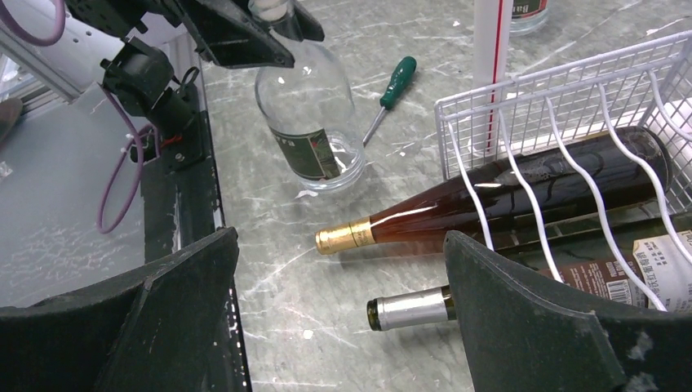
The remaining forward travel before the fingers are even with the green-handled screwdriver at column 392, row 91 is 14 inches.
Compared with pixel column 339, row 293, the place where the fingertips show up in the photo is higher.
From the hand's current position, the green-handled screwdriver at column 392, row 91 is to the right.
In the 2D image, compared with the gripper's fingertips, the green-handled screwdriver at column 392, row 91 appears higher.
